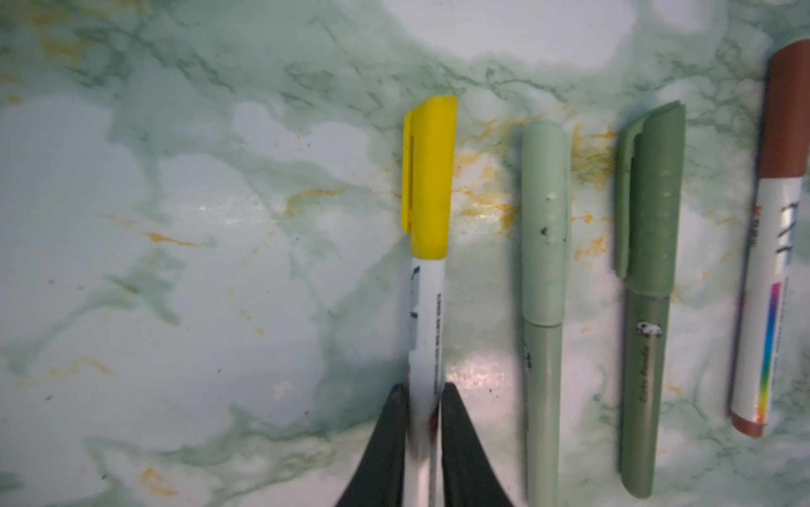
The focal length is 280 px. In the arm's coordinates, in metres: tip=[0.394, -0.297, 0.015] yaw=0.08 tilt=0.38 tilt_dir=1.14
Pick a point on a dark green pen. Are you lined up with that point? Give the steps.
Dark green pen: pixel (651, 143)
Spot straight below the gripper: (420, 398)
Error right in the image ≈ 0.071 m
Error up in the image ≈ 0.077 m
Image right, in the arm's axes = (cos(yaw), sin(yaw)) = (cos(0.08), sin(0.08)) = (0.997, 0.080)
Image up, in the arm's axes = (-sin(yaw), cos(yaw)) = (-0.080, 0.997)
Move = error right × image right + error up × image up = 0.071 × (0.997, 0.080) + 0.077 × (-0.080, 0.997) = (0.065, 0.082) m
New position = tip + move = (0.394, -0.297) + (0.065, 0.082) = (0.459, -0.215) m
Length of the move = √(0.065² + 0.082²) = 0.105 m
Lined up (within 0.02 m)? 0.105 ≥ 0.02, so no
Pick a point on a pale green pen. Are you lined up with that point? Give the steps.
Pale green pen: pixel (546, 148)
Spot straight below the gripper: (420, 398)
Error right in the image ≈ 0.035 m
Error up in the image ≈ 0.074 m
Image right, in the arm's axes = (cos(yaw), sin(yaw)) = (cos(0.08), sin(0.08)) = (0.997, 0.080)
Image up, in the arm's axes = (-sin(yaw), cos(yaw)) = (-0.080, 0.997)
Move = error right × image right + error up × image up = 0.035 × (0.997, 0.080) + 0.074 × (-0.080, 0.997) = (0.029, 0.077) m
New position = tip + move = (0.394, -0.297) + (0.029, 0.077) = (0.423, -0.220) m
Length of the move = √(0.029² + 0.077²) = 0.082 m
Lined up (within 0.02 m)? 0.082 ≥ 0.02, so no
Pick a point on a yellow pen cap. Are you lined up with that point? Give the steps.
Yellow pen cap: pixel (428, 145)
Spot straight below the gripper: (420, 398)
Error right in the image ≈ 0.001 m
Error up in the image ≈ 0.074 m
Image right, in the arm's axes = (cos(yaw), sin(yaw)) = (cos(0.08), sin(0.08)) = (0.997, 0.080)
Image up, in the arm's axes = (-sin(yaw), cos(yaw)) = (-0.080, 0.997)
Move = error right × image right + error up × image up = 0.001 × (0.997, 0.080) + 0.074 × (-0.080, 0.997) = (-0.005, 0.074) m
New position = tip + move = (0.394, -0.297) + (-0.005, 0.074) = (0.389, -0.223) m
Length of the move = √((-0.005)² + 0.074²) = 0.074 m
Lined up (within 0.02 m)? 0.074 ≥ 0.02, so no
